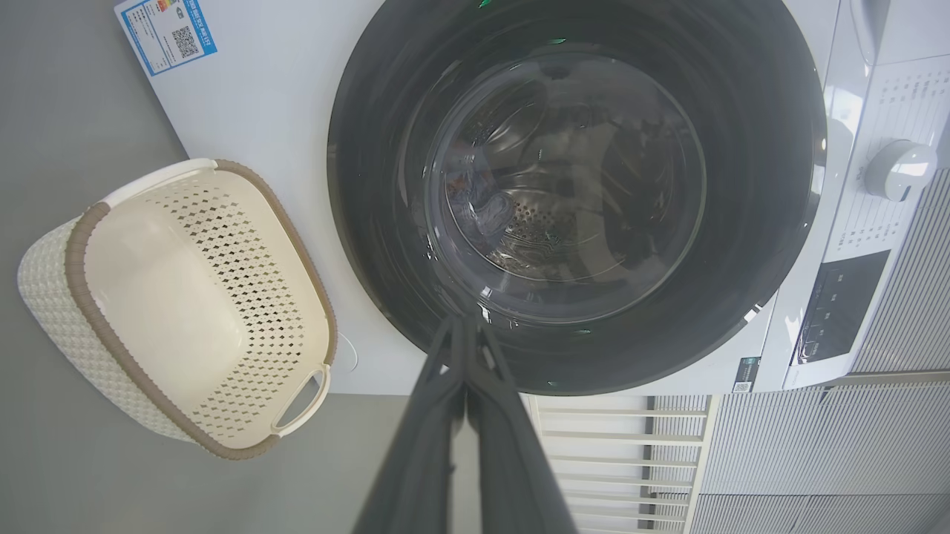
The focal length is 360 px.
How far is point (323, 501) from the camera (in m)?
0.620
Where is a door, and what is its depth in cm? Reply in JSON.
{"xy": [371, 185], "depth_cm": 36.9}
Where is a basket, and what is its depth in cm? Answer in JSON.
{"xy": [185, 311], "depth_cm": 44.2}
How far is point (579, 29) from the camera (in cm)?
30.0
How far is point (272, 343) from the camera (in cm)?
50.0
